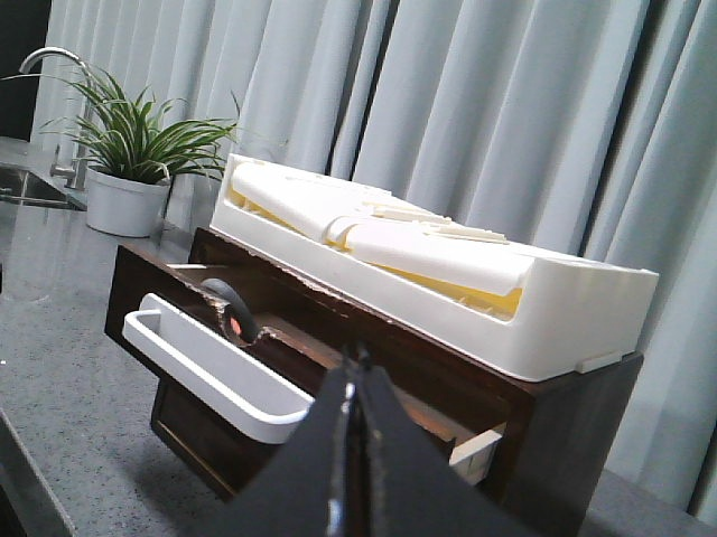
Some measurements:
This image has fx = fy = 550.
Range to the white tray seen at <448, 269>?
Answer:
353 millimetres.
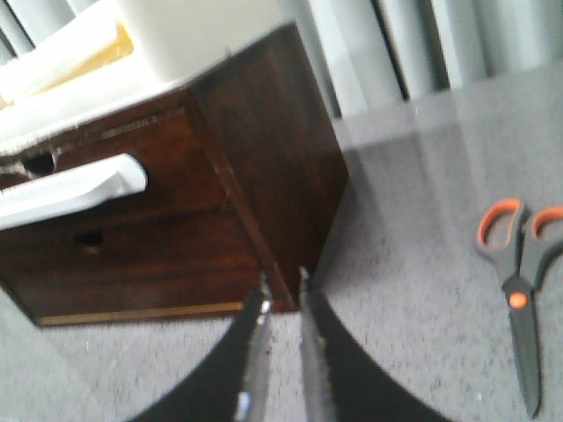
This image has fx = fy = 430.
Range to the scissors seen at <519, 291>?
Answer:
295 millimetres.
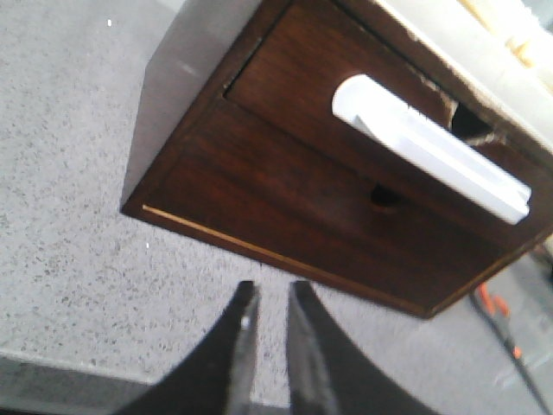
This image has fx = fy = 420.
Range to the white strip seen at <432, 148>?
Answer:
292 millimetres.
